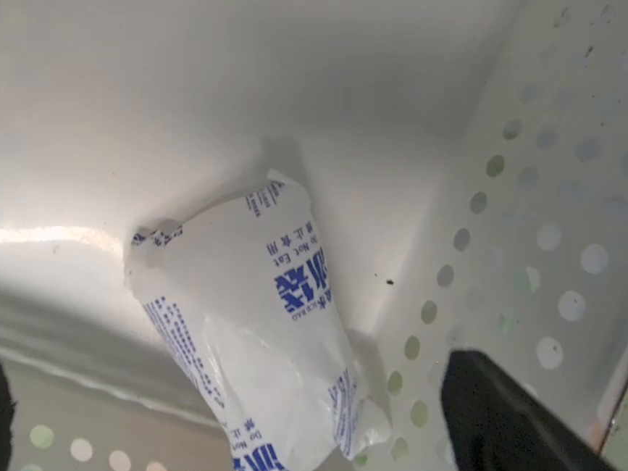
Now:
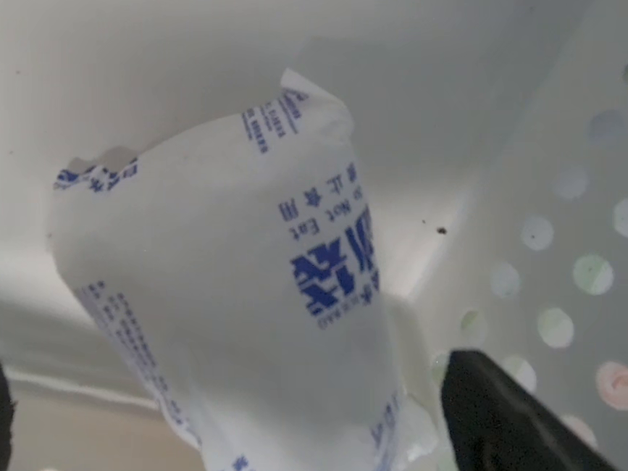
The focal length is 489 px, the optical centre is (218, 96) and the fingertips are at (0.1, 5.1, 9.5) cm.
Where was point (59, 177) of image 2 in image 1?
[134, 238]
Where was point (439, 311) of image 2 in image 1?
[391, 342]
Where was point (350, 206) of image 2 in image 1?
[309, 246]
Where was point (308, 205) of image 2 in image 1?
[284, 245]
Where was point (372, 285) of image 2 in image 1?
[325, 297]
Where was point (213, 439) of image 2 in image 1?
[232, 404]
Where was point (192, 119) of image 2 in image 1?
[213, 202]
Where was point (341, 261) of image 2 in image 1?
[304, 280]
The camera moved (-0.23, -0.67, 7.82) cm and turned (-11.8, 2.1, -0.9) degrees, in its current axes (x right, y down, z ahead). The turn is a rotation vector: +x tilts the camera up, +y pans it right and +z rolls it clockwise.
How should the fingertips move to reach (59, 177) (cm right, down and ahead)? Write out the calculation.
Match in image 1: (134, 238)
Lens distortion: small
With the camera's turn undone = (134, 238) rotated by (11.8, -2.1, 0.9) degrees = (117, 133)
Shift in x = 117 - 59 = 58 px
Pixels from centre = 117 - 218 = -101 px
Depth = (focal length * move right - pixels from centre * move ahead) / shift = (489 * (-0.23) - (-101) * 7.82) / 58 = (-112.47 - (-789.82)) / 58 = 677.35 / 58 = 11.7 cm
Right of the camera = (x - centre x) * depth / focal length = (59 - 218) * 11.7 / 489 = -3.8 cm
Down from the camera = (y - centre y) * depth / focal length = (177 - 96) * 11.7 / 489 = 1.9 cm
From the fingertips = (right, down, depth) - fingertips = (-3.8, 1.9, 11.7) - (0.1, 5.1, 9.5) = (-3.9, -3.2, 2.2) cm
Is that point where the fingertips would close? no
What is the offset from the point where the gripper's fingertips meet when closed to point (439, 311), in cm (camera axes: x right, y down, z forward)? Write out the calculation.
Match in image 1: (391, 342)
Lens distortion: small, but non-square pixels can throw off triangulation
Estimated depth ≈ 15.2 cm
Right of the camera ≈ 6.8 cm
Down from the camera ≈ 6.2 cm
From the fingertips = (right, down, depth) - fingertips = (6.8, 6.2, 15.2) - (0.1, 5.1, 9.5) = (6.7, 1.1, 5.7) cm
Is that point where the fingertips would close? no
